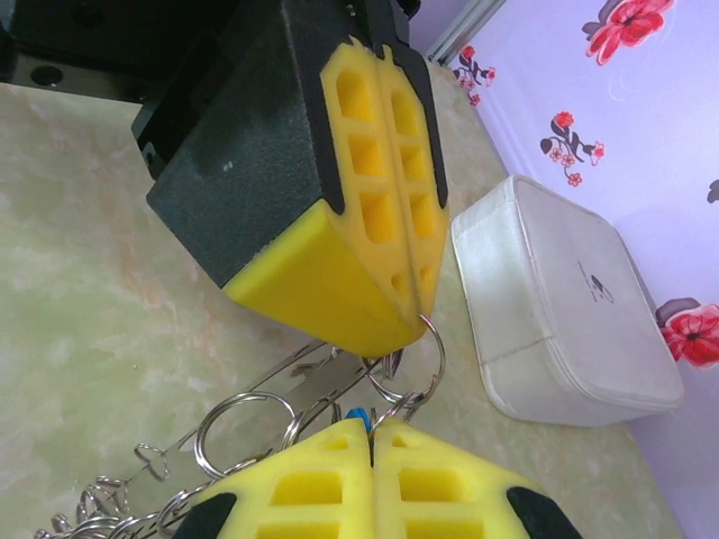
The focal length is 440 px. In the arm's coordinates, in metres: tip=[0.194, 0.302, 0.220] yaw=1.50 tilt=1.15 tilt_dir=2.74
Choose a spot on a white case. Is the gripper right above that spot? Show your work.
White case: pixel (573, 353)
Spot straight below the gripper: (158, 522)
Offset right in the picture ≈ 0.303 m
Offset up in the picture ≈ 0.137 m
Picture right, in the arm's axes = (cos(yaw), sin(yaw)) = (cos(1.50), sin(1.50)) = (0.071, 0.997)
Picture up, in the arm's axes = (-sin(yaw), cos(yaw)) = (-0.997, 0.071)
Move = offset right * picture right + offset up * picture up = 0.303 * (0.071, 0.997) + 0.137 * (-0.997, 0.071) = (-0.115, 0.312) m
Goal = tip + move = (0.194, 0.302) + (-0.115, 0.312) = (0.079, 0.614) m
Distance to move = sqrt((-0.115)^2 + 0.312^2) = 0.333 m
Lined up (within 0.02 m)? 0.333 >= 0.02, so no
